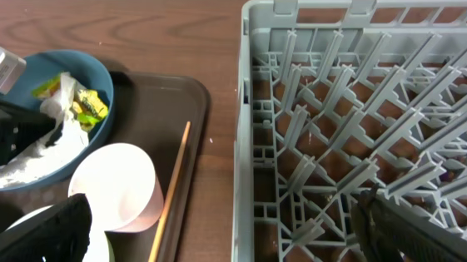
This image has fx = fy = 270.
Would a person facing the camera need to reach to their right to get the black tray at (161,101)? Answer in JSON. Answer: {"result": "yes"}
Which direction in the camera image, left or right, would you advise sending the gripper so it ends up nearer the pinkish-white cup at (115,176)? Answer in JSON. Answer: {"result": "left"}
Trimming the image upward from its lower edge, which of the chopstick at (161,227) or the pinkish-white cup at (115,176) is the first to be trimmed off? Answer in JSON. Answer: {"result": "the chopstick"}
